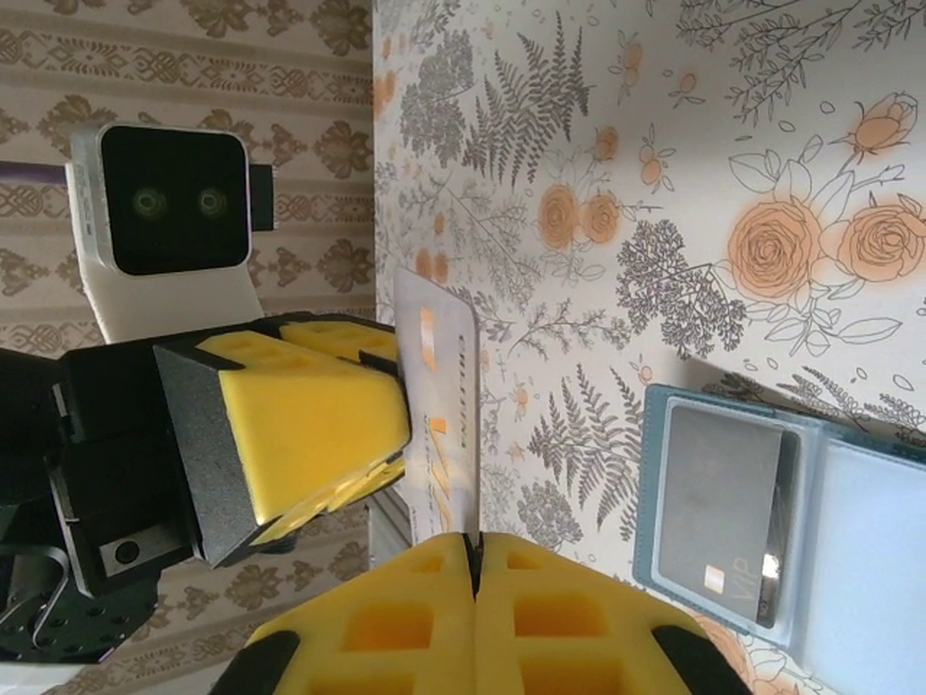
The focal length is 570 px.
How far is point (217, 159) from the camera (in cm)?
17.0
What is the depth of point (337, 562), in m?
0.793
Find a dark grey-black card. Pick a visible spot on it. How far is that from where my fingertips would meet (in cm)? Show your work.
Where the fingertips would meet: pixel (474, 562), depth ≈ 9.3 cm
Dark grey-black card: pixel (721, 459), depth ≈ 24.4 cm
Forward = object depth - fingertip depth = 24.4 - 9.3 = 15.1 cm
Right of the fingertips ≈ 10.9 cm
Down from the fingertips ≈ 1.3 cm
Total distance = √(forward² + right² + down²) = √(15.1² + 10.9² + 1.3²) = 18.7 cm
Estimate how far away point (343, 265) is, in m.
0.722
